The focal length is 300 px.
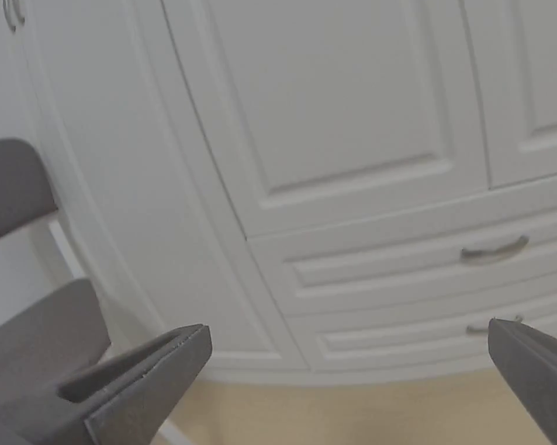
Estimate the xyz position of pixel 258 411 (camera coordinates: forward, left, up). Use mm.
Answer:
(718, 65, -472)

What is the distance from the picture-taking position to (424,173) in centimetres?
38.4

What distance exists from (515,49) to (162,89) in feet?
1.69

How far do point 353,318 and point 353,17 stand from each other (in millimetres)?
501

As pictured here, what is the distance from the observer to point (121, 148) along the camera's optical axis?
20.82 inches

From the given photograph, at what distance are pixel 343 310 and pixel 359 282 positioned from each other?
0.08m

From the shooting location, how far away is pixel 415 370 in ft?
1.97

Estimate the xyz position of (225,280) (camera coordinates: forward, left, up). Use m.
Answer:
(0.602, 0.103, -0.113)

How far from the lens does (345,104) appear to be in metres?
0.37

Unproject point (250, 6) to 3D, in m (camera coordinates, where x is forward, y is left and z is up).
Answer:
(0.346, 0.049, 0.282)

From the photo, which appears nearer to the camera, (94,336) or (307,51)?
(307,51)

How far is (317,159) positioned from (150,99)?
291 millimetres

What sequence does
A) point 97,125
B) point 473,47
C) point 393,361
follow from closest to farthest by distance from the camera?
point 473,47, point 97,125, point 393,361

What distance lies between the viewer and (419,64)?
317 mm

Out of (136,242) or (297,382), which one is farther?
(297,382)

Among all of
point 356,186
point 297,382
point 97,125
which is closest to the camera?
point 356,186

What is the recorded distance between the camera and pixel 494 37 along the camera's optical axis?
0.27m

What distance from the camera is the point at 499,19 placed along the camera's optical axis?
0.832 ft

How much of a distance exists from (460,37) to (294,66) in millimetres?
221

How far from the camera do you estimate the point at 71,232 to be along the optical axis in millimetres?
702

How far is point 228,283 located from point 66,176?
17.02 inches

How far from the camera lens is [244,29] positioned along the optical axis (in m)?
0.36

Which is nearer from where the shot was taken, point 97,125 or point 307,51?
point 307,51
